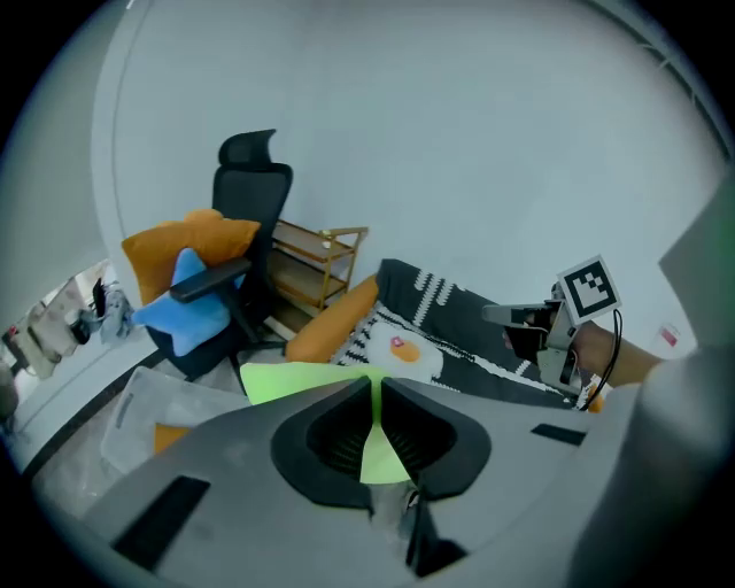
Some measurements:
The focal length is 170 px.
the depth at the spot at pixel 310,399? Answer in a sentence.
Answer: The camera is separated from the spot at pixel 310,399 by 8 centimeters.
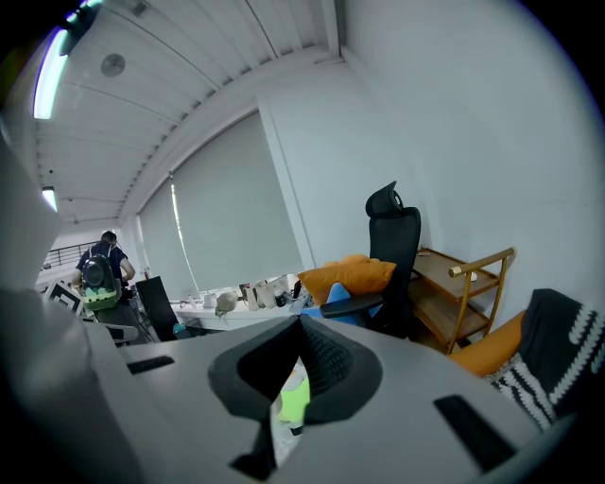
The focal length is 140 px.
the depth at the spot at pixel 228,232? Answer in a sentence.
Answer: The camera is separated from the spot at pixel 228,232 by 147 centimeters.
